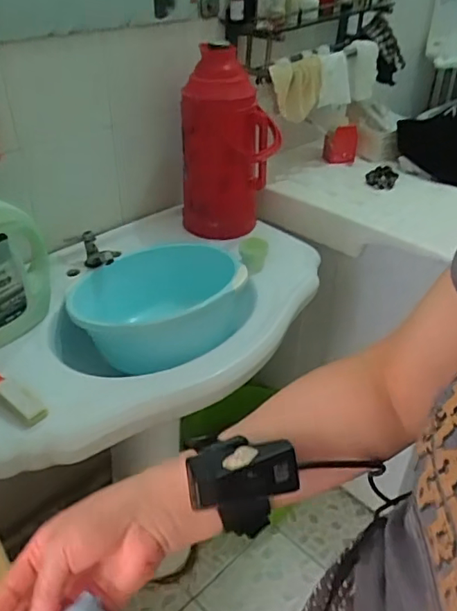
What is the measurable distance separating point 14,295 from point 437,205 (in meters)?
0.98

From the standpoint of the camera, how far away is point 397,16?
1.62m

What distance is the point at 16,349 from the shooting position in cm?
85.0

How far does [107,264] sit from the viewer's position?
1.01m

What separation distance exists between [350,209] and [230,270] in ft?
1.26

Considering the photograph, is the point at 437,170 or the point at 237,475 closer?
the point at 237,475

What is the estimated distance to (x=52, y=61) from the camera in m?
1.04

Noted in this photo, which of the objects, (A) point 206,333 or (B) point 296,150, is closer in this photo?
(A) point 206,333

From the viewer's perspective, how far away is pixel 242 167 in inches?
44.21

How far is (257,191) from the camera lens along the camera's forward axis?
1.19 metres

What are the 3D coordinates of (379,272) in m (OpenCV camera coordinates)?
(0.347, -0.077, 1.218)

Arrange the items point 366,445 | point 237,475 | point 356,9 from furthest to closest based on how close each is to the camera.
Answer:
point 356,9 → point 366,445 → point 237,475

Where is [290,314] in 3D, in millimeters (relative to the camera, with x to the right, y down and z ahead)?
(117, 17, 996)

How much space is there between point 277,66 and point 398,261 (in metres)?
0.55

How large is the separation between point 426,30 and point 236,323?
5.310 ft

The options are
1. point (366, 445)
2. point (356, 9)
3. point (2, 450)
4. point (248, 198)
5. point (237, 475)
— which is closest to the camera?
point (237, 475)

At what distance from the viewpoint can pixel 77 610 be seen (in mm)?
322

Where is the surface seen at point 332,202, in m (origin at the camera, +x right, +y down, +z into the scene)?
(0.254, -0.254, 1.293)

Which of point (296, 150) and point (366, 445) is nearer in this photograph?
point (366, 445)

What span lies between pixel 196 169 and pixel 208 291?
0.26 metres

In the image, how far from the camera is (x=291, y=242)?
46.48 inches

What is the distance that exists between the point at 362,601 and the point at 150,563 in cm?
18.1

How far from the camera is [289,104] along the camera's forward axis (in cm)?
128.2
